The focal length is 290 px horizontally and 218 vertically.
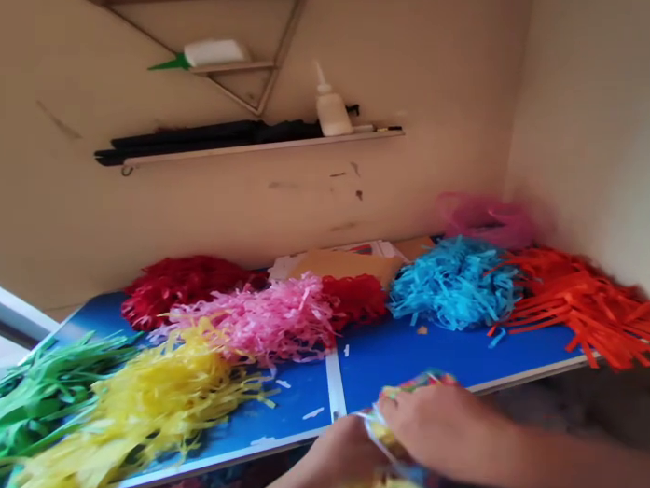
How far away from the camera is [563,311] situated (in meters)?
0.452

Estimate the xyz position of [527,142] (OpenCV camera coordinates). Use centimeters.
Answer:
(49.2, -33.6, 64.8)

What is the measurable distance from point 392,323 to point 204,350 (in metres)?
0.331

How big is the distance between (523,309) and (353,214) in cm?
53.5

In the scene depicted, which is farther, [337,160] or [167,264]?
[167,264]

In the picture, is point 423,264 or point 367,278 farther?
point 367,278

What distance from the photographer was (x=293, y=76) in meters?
0.619

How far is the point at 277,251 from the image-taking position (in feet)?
3.038

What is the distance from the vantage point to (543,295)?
0.479 meters

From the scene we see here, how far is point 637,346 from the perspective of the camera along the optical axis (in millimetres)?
357

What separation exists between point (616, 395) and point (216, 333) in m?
0.844

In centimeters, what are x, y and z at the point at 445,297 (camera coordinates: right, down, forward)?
(23.3, 13.9, 53.0)

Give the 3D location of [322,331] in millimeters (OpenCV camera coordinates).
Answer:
(-3, 223, 571)

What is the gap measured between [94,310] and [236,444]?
1.991ft

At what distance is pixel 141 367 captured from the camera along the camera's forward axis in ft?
1.741

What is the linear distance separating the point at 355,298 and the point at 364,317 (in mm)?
64

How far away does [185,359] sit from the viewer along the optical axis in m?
0.536

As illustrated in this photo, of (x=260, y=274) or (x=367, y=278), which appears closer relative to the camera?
(x=367, y=278)

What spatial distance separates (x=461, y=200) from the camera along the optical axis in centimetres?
70.7

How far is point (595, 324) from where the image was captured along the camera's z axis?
0.409 metres

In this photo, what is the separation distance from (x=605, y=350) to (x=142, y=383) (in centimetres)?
72.2
